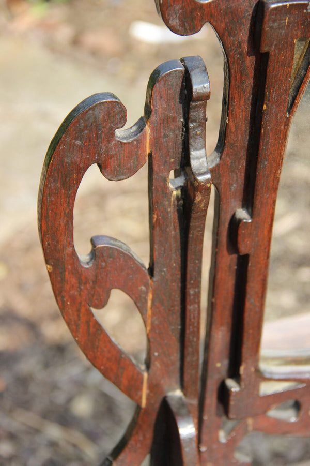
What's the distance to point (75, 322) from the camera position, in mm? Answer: 175 mm
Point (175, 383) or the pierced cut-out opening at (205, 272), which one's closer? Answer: Point (175, 383)
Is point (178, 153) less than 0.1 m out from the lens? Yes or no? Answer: No
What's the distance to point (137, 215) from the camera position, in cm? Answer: 36.1 cm
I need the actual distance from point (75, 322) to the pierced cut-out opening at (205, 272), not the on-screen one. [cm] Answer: 15.8 cm
